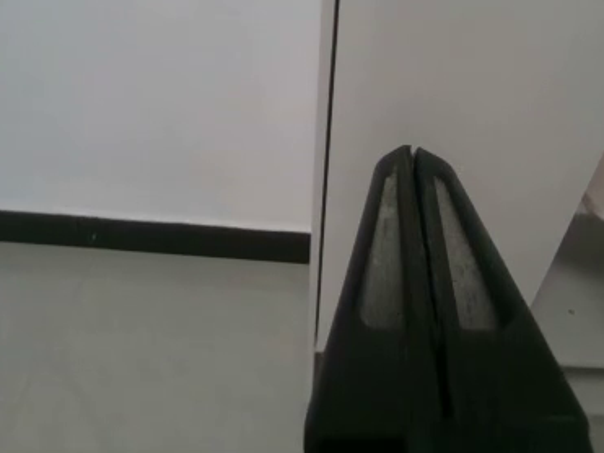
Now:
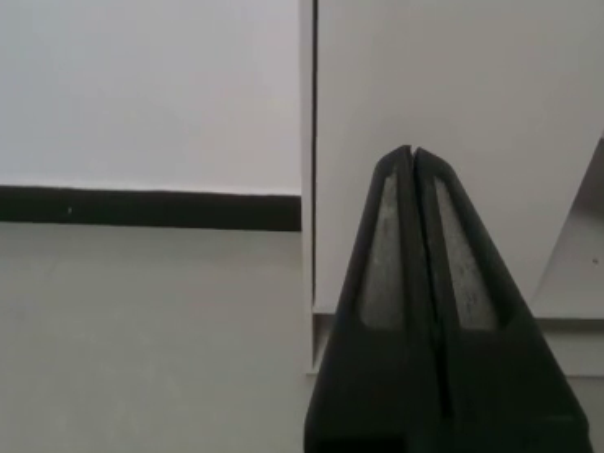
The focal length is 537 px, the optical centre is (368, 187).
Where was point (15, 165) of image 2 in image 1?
[48, 195]
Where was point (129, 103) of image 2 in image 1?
[155, 147]
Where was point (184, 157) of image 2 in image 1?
[203, 195]
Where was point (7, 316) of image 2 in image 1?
[37, 336]
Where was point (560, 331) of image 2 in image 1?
hidden
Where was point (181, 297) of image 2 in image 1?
[194, 323]
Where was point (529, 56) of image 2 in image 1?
[510, 160]
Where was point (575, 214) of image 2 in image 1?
[557, 265]
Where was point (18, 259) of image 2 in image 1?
[47, 281]
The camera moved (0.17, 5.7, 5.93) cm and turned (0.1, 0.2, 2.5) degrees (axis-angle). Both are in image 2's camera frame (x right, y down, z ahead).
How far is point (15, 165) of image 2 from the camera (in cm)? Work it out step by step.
Match in image 1: (48, 195)
Lens distortion: small
With the camera's turn undone = (48, 195) rotated by (-0.1, -0.2, -2.5) degrees = (46, 210)
Parallax in y = 210 - 165 = 45 px
Pixels from centre = 210 - 187 = 23 px
Depth = (focal length · move down - pixels from centre · move ahead) / parallax = (537 · 5.7 - 23 · 5.93) / 45 = (3060.9 - 136.39) / 45 = 2924.51 / 45 = 65.0 cm
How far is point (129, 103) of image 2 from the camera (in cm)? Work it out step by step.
Match in image 1: (155, 147)
Lens distortion: small
With the camera's turn undone = (155, 147) rotated by (-0.1, -0.2, -2.5) degrees = (151, 157)
Parallax in y = 157 - 103 = 54 px
Pixels from centre = 157 - 187 = -30 px
Depth = (focal length · move down - pixels from centre · move ahead) / parallax = (537 · 5.7 - (-30) · 5.93) / 54 = (3060.9 - (-177.9)) / 54 = 3238.8 / 54 = 60.0 cm
